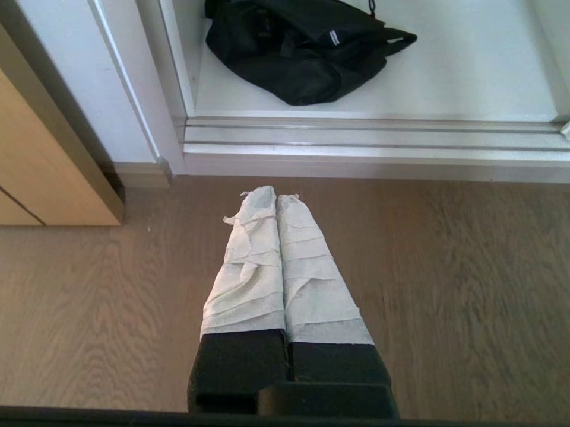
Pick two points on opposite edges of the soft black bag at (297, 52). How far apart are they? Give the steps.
True size ≈ 38.2 cm
Edges: (213, 52), (396, 52)
Apparent size = 396 − 213 = 183 px
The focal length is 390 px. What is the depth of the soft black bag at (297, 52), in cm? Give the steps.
Depth = focal length × true size / apparent size = 390 × 38.2 / 183 = 81.4 cm
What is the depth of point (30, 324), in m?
0.69
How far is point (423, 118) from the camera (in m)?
0.76
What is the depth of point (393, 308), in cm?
67.3
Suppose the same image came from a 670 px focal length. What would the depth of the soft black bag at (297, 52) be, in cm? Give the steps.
Depth = focal length × true size / apparent size = 670 × 38.2 / 183 = 139.9 cm
